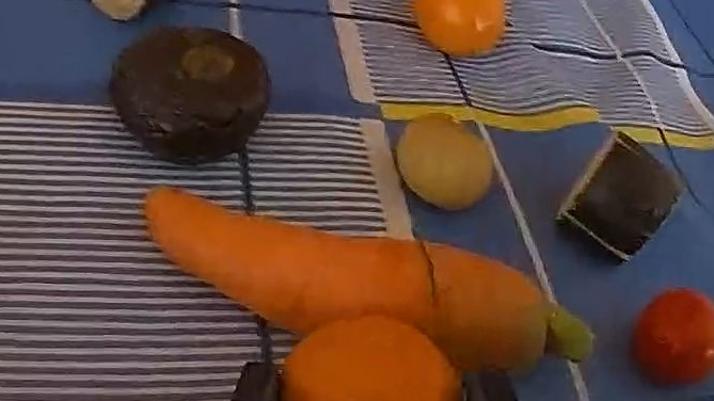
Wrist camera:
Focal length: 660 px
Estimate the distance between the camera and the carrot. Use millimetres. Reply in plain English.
Measured from the camera, the carrot is 142 mm away.
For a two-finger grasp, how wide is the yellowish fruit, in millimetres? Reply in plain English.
A grasp on the yellowish fruit requires a jaw opening of about 28 mm.
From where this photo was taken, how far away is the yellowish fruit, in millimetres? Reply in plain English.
The scene depth at the yellowish fruit is 181 mm.
